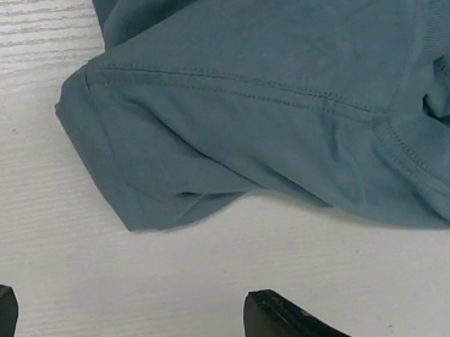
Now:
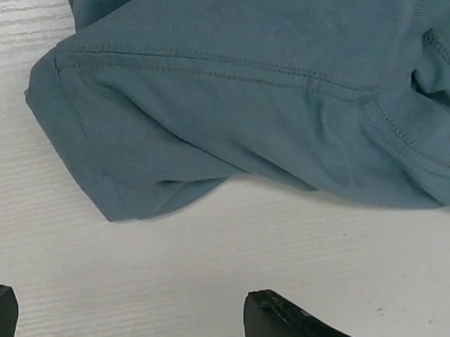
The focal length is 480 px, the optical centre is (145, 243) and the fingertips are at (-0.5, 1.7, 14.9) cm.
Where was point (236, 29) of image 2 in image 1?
[257, 52]
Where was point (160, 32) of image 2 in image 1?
[186, 52]
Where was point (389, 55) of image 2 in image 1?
[401, 80]
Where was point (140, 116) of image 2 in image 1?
[163, 130]
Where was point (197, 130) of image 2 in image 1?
[217, 145]
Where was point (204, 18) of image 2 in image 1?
[227, 41]
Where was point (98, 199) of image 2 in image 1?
[120, 209]
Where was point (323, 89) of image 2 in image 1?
[338, 110]
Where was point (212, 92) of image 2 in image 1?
[232, 109]
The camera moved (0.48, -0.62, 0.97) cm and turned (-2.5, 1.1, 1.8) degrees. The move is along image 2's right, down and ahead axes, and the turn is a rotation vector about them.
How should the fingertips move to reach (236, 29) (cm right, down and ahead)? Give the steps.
Same point in image 1: (257, 52)
Lens distortion: small
Without the rotation = (257, 52) rotated by (2.5, -1.1, -1.8) degrees = (243, 25)
Parallax in x = 243 − 236 = 7 px, too small to triangulate
Depth ≈ 19.8 cm
Right of the camera = (x − centre x) × depth / focal length = (236 − 145) × 19.8 / 480 = 3.8 cm
Down from the camera = (y − centre y) × depth / focal length = (29 − 243) × 19.8 / 480 = -8.8 cm
Offset = (right, down, depth) − fingertips = (3.8, -8.8, 19.8) − (-0.5, 1.7, 14.9) = (4.3, -10.5, 4.9) cm
Between the fingers? no
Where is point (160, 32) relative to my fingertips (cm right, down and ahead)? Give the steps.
Same point in image 1: (186, 52)
Lens distortion: small
Without the rotation = (186, 52) rotated by (2.5, -1.1, -1.8) degrees = (171, 26)
Parallax in x = 171 − 160 = 11 px
Pixels from centre = 171 − 145 = 26 px
Depth = (focal length × move right − pixels from centre × move ahead) / parallax = (480 × 0.48 − 26 × 0.97) / 11 = (230.4 − 25.22) / 11 = 205.18 / 11 = 18.7 cm
Right of the camera = (x − centre x) × depth / focal length = (160 − 145) × 18.7 / 480 = 0.6 cm
Down from the camera = (y − centre y) × depth / focal length = (32 − 243) × 18.7 / 480 = -8.2 cm
Offset = (right, down, depth) − fingertips = (0.6, -8.2, 18.7) − (-0.5, 1.7, 14.9) = (1.1, -9.9, 3.8) cm
Between the fingers? no
